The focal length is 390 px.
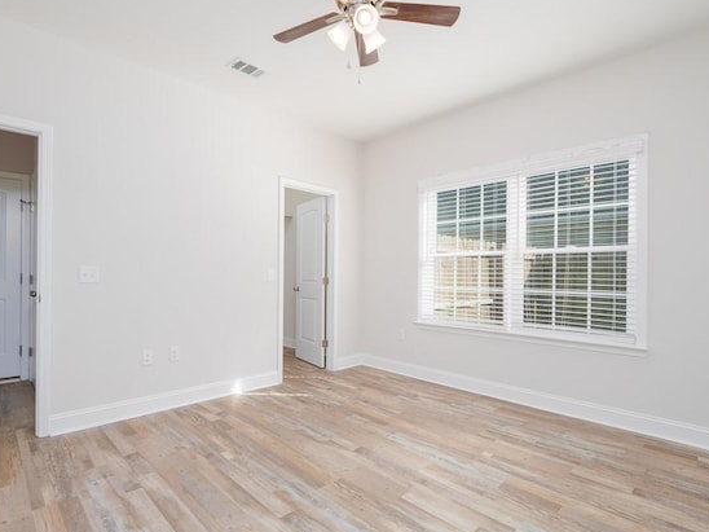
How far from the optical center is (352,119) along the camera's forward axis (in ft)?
14.2

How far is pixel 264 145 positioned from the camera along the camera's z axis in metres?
4.04

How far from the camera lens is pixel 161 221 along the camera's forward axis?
3.28 metres

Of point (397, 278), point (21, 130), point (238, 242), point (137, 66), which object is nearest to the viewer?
point (21, 130)

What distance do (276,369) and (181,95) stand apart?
2.79 meters

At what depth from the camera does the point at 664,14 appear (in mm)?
2676

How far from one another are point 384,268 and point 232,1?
318 cm

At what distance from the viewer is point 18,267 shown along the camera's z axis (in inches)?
159

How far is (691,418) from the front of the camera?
112 inches

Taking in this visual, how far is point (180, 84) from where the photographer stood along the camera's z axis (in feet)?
11.2

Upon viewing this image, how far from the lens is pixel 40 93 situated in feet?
8.83

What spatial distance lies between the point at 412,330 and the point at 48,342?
342 cm

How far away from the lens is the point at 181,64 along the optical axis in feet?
10.3

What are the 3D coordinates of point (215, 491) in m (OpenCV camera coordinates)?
(-0.76, 1.22, 2.07)

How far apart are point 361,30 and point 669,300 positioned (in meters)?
2.83

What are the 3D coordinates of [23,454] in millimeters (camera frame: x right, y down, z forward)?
(-2120, 1211, 2377)

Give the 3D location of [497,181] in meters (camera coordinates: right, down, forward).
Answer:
(1.38, -0.82, 3.91)

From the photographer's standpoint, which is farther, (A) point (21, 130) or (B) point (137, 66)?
(B) point (137, 66)

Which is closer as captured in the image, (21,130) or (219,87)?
(21,130)

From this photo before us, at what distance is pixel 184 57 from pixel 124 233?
148 cm

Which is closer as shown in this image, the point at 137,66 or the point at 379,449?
the point at 379,449

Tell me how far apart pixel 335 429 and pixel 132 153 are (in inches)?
108

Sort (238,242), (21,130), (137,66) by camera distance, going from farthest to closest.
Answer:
(238,242) > (137,66) > (21,130)
